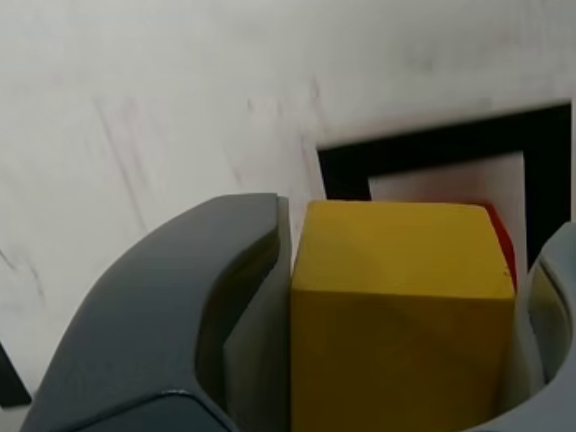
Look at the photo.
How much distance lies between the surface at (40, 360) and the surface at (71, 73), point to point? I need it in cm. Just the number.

14.5

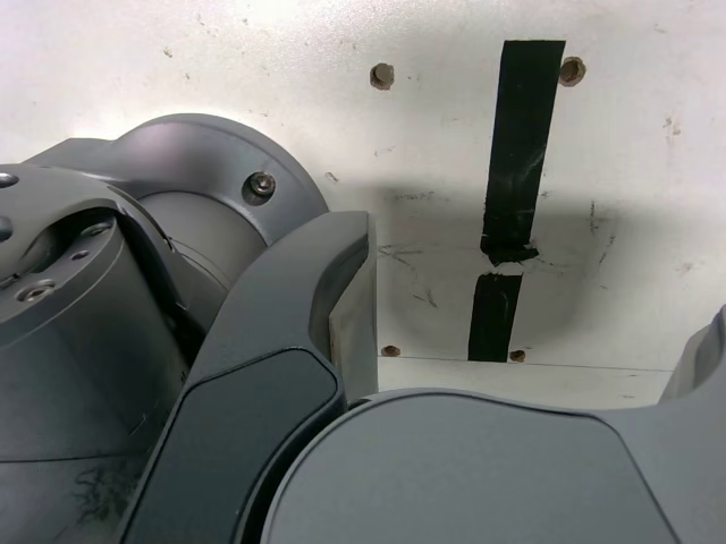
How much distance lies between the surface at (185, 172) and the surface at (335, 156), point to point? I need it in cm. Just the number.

5.6

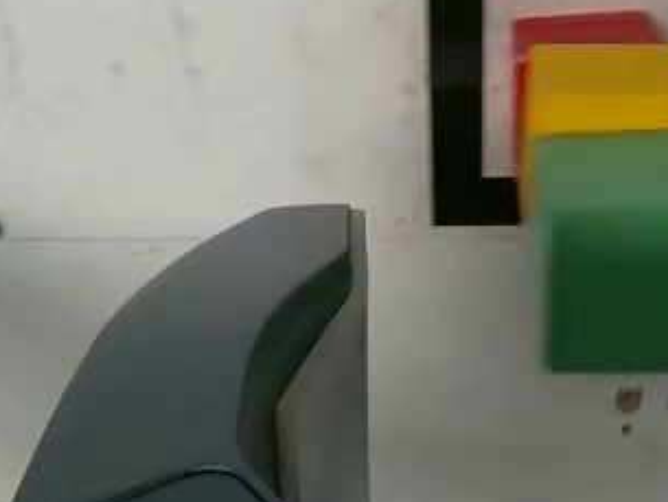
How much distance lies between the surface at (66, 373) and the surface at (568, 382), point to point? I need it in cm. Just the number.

20.3

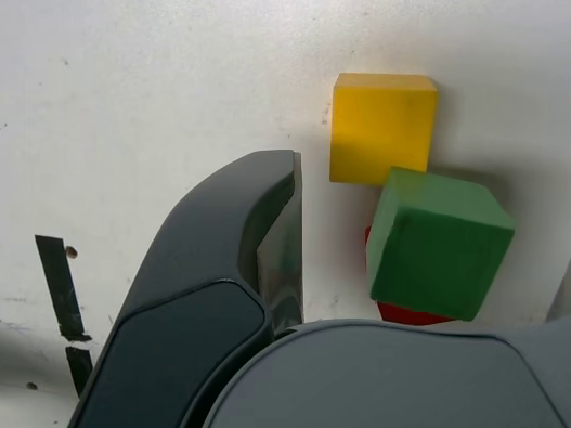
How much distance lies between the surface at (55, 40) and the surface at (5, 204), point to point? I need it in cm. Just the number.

11.6

